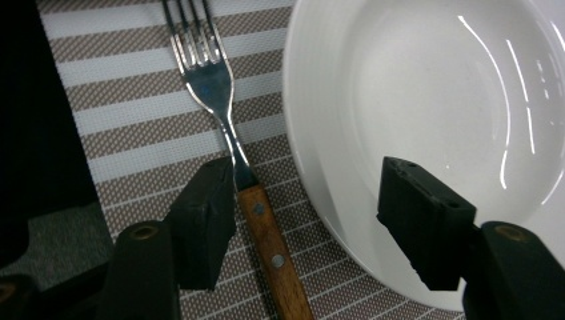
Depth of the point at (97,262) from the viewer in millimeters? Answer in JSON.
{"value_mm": 649}

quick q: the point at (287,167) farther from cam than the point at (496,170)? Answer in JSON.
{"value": false}

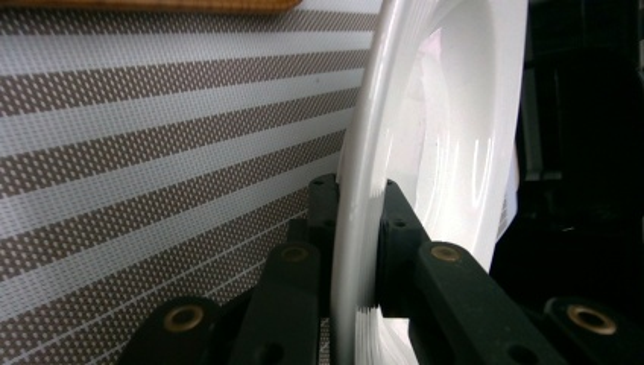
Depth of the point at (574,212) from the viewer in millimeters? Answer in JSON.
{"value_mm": 1030}

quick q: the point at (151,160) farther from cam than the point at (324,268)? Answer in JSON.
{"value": true}

